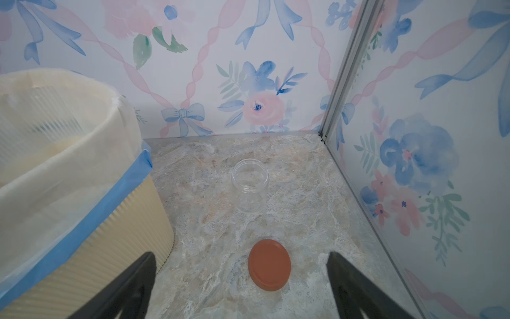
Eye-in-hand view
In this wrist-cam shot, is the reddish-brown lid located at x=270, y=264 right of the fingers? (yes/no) Yes
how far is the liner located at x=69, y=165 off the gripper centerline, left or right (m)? Left: 0.140 m
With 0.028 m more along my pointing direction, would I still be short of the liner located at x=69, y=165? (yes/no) Yes
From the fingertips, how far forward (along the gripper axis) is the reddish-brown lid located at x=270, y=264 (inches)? 6.4 in
